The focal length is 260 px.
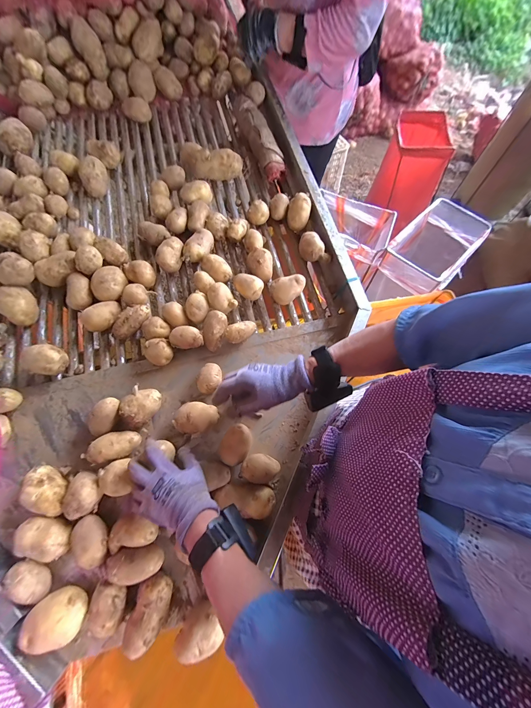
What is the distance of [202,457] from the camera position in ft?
1.605

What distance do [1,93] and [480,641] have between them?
4.401 ft

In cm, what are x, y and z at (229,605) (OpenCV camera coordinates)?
(-3.8, 26.2, 27.4)

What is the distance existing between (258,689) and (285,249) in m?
0.690

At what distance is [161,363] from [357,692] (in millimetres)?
478

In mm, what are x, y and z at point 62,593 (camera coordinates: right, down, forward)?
(-304, 359, 394)

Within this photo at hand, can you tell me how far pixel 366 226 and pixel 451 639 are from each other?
43.36 inches

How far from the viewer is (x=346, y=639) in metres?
0.235

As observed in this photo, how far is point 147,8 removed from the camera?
0.712 m

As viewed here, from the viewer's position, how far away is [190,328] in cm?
52.1

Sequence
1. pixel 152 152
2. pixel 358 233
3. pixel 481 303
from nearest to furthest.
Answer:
1. pixel 481 303
2. pixel 152 152
3. pixel 358 233

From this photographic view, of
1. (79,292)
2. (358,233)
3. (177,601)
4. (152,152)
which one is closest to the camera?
(177,601)

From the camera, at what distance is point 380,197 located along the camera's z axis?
134.1 cm

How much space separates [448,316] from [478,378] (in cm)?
11.6

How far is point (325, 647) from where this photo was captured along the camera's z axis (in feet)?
0.744

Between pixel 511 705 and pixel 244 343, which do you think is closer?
pixel 511 705

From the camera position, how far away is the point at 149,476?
383 millimetres

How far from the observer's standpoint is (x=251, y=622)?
24.4 cm

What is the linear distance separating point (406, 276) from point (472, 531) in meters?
0.880

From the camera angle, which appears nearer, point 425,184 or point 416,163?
point 416,163

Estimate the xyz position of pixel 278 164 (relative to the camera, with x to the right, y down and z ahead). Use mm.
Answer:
(34, -498, 691)

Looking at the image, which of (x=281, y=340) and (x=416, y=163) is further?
(x=416, y=163)

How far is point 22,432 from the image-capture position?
1.630 ft
